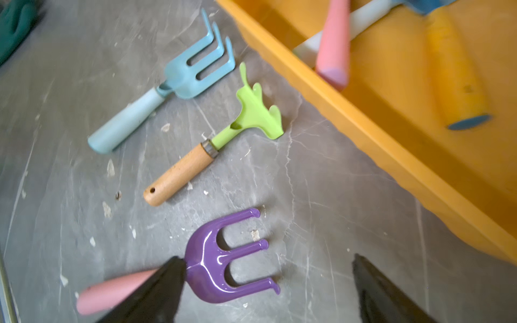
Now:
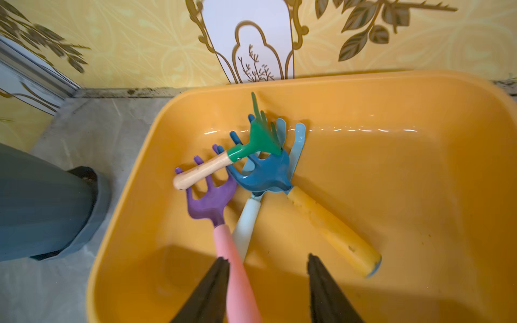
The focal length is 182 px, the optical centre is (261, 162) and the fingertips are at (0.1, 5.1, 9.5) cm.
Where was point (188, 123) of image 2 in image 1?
out of view
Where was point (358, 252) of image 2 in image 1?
[473, 95]
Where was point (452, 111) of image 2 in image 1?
out of view
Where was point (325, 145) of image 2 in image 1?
out of view
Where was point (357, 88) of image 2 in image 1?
out of view
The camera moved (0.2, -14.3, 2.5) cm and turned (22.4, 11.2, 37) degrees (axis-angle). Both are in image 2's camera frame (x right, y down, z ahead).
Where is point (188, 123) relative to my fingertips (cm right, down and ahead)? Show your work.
In image 1: out of view, so can't triangulate
Estimated depth ~ 26.1 cm
Right of the camera ~ -10.6 cm
Down from the camera ~ -5.3 cm
From the fingertips = (right, down, depth) - fingertips = (-10.6, -5.3, 26.1) - (0.1, 5.1, 9.5) = (-10.7, -10.4, 16.6) cm
Between the fingers? no
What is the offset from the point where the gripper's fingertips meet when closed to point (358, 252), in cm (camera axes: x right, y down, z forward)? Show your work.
In image 1: (473, 95)
Lens distortion: small
Without the rotation = (473, 95) rotated by (-22.4, -11.2, -37) degrees = (345, 96)
Parallax in y = 96 - 252 = -156 px
Pixels from centre = 96 - 162 = -66 px
Depth = (focal length * move down - pixels from centre * move ahead) / parallax = (182 * (-14.3) - (-66) * 2.5) / (-156) = (-2602.6 - (-165)) / (-156) = -2437.6 / (-156) = 15.6 cm
Right of the camera ~ 8.3 cm
Down from the camera ~ 7.2 cm
From the fingertips = (right, down, depth) - fingertips = (8.3, 7.2, 15.6) - (0.1, 5.1, 9.5) = (8.2, 2.1, 6.1) cm
Between the fingers? no
